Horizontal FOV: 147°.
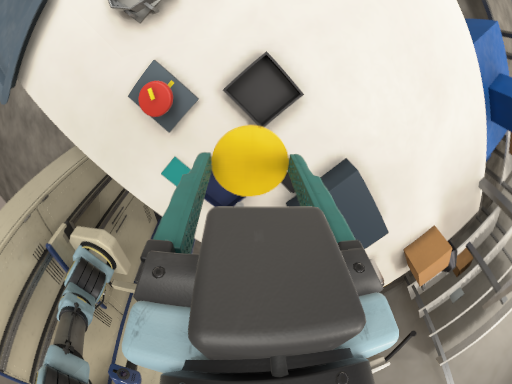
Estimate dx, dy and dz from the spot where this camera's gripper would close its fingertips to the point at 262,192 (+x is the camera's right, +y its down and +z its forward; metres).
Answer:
(0.011, 0.026, 0.018)

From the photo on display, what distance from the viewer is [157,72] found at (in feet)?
0.94

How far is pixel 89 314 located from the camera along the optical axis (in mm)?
277

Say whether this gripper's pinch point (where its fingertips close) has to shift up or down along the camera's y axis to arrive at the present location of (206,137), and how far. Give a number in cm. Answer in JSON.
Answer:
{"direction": "up", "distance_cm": 8.2}

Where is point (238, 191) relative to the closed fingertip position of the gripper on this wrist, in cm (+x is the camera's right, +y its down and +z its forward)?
(-1.1, 2.5, 1.5)

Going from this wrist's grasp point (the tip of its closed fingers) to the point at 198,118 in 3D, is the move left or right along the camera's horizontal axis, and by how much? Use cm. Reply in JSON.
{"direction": "left", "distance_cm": 10.5}

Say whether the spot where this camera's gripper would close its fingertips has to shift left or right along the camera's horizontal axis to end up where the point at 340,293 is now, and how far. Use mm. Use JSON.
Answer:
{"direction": "right", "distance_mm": 20}

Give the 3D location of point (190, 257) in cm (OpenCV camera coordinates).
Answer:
(-2.2, 2.2, 6.2)

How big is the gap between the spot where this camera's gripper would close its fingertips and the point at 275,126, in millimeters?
233

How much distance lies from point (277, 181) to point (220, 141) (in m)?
0.06

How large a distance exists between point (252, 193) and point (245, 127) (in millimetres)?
63

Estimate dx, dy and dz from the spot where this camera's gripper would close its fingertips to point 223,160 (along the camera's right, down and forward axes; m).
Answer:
(-0.022, -0.001, -0.003)

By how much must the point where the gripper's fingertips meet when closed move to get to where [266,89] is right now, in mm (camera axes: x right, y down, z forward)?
(24, -158, 159)

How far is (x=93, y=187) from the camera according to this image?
0.64 metres

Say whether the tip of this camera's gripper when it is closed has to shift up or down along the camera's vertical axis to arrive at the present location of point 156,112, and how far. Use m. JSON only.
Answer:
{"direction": "up", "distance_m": 0.114}

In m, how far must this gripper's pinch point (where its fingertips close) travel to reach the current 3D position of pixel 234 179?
0.02

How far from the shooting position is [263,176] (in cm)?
17.5

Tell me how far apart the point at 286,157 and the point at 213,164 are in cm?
6.2

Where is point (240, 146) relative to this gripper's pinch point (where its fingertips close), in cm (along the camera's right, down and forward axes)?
(-0.8, -1.1, -0.9)

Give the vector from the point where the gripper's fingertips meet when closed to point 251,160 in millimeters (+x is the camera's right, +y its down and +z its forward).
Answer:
(1, -1, -2)
